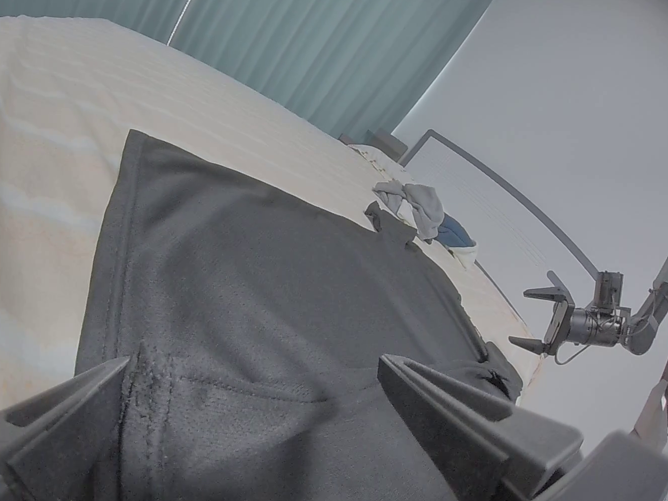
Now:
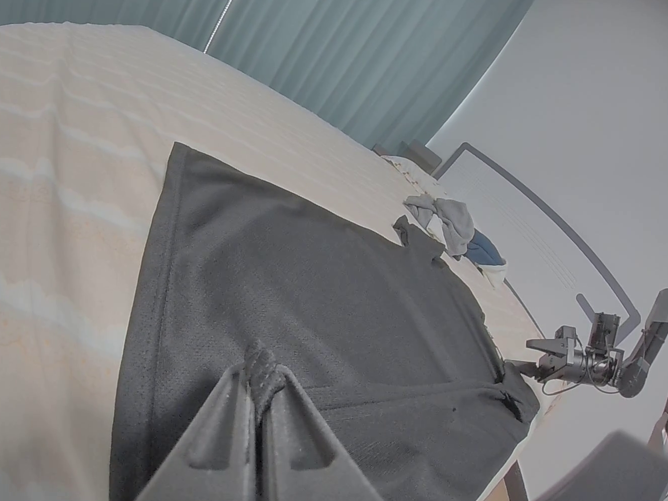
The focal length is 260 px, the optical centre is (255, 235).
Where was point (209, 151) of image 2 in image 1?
[170, 140]
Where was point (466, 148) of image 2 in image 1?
[431, 135]
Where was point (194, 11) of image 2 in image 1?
[156, 3]
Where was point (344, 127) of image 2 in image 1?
[310, 117]
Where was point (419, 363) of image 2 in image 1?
[404, 351]
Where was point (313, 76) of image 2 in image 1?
[278, 67]
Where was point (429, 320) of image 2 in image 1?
[409, 305]
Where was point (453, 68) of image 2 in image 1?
[417, 57]
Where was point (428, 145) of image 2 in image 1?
[394, 133]
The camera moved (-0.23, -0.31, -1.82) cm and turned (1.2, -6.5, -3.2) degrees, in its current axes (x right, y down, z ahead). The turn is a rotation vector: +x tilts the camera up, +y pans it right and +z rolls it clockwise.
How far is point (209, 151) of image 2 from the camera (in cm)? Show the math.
Match in image 1: (170, 140)
Lens distortion: small
Without the rotation = (170, 140) rotated by (-1.2, 6.5, 3.2) degrees = (207, 145)
Parallax in y = 145 - 151 = -6 px, too small to triangulate
Depth ≈ 29.5 cm
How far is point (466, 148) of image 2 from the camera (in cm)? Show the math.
Match in image 1: (431, 135)
Lens distortion: too large to triangulate
Depth ≈ 144.9 cm
